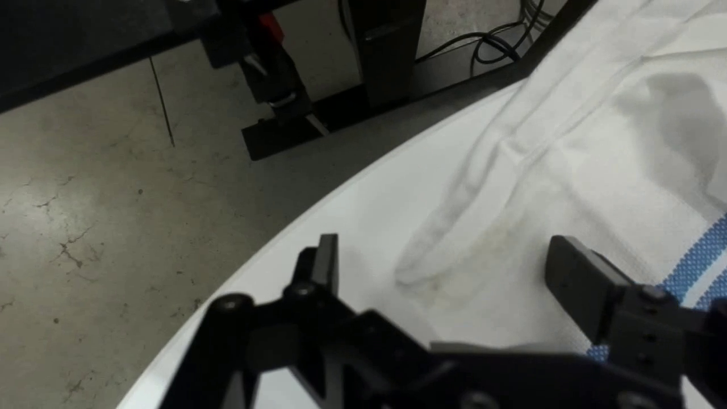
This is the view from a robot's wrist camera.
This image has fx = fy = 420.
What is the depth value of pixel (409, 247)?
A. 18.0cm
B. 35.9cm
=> A. 18.0cm
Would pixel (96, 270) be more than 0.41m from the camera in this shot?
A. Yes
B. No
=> A. Yes
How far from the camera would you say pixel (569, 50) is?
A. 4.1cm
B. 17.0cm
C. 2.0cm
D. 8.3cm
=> B. 17.0cm
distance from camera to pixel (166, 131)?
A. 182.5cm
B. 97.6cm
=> B. 97.6cm
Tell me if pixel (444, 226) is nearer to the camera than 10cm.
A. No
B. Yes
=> A. No
